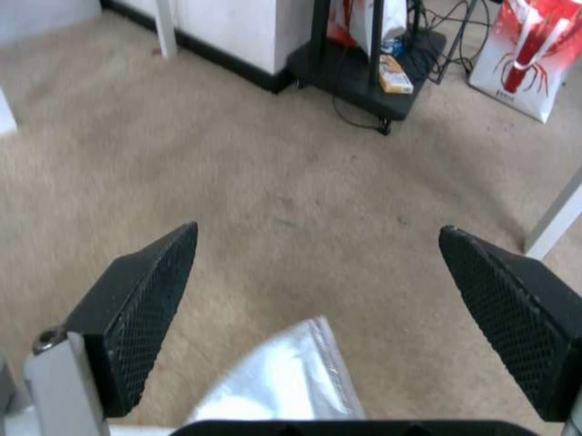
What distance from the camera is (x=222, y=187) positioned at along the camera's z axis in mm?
703

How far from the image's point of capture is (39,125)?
2.574ft

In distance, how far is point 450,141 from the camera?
932mm

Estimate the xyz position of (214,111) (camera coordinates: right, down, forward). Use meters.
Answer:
(-0.239, -0.244, 0.895)

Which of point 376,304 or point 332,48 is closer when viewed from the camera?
point 376,304

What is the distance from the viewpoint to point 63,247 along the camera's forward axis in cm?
55.5

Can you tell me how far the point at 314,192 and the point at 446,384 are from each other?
0.406 metres

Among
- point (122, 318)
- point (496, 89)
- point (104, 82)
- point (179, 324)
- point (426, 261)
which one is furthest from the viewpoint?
point (496, 89)

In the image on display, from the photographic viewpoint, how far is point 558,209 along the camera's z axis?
58.4 centimetres

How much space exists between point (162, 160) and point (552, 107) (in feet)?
4.703

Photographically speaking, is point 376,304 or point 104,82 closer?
point 376,304

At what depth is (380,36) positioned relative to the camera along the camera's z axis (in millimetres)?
865

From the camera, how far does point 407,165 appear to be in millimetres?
835

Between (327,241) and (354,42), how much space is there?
27.46 inches

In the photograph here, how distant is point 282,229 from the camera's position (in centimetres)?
64.2

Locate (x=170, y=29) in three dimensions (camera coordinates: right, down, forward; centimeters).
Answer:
(-44.4, -51.5, 106.1)

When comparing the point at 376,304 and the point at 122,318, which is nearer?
the point at 122,318

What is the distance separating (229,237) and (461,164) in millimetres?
697

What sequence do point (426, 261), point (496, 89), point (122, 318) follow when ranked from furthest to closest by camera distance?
point (496, 89), point (426, 261), point (122, 318)

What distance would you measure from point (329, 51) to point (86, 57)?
0.856 meters

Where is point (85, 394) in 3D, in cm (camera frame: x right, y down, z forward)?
(-4.1, 2.6, 5.7)

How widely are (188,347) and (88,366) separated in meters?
0.444

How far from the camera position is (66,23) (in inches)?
45.79
